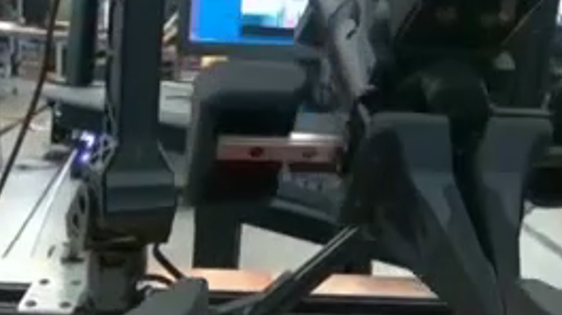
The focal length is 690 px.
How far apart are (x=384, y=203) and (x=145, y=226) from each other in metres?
0.408

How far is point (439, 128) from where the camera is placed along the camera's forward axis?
0.831 feet

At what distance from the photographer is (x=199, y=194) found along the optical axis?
25.9 centimetres

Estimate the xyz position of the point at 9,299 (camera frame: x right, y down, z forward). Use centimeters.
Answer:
(-26.2, 13.8, 66.6)

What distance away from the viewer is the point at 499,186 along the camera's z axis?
0.250 meters

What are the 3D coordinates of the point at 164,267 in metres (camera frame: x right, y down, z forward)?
(-0.120, 0.115, 0.716)

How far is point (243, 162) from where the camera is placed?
0.251 metres

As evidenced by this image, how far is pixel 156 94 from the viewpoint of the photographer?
23.77 inches

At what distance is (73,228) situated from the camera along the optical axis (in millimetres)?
636

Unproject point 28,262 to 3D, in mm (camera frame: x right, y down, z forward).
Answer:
(-267, 113, 733)

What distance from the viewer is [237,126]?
9.46 inches

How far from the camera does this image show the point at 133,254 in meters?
0.639

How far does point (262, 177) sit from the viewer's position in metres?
0.256
